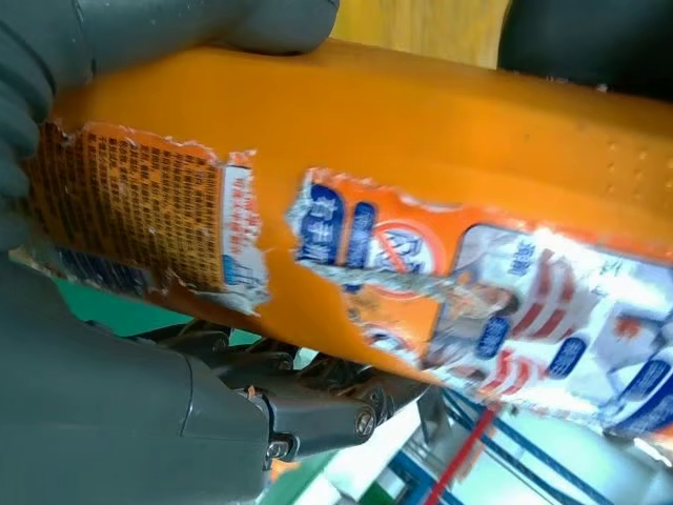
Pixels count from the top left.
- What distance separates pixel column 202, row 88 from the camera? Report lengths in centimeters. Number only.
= 10.1
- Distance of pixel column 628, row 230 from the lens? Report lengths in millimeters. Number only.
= 89
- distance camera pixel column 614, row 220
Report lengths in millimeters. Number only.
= 89
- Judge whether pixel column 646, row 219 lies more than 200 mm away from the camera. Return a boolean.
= False
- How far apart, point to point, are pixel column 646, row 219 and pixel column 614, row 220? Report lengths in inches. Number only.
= 0.2
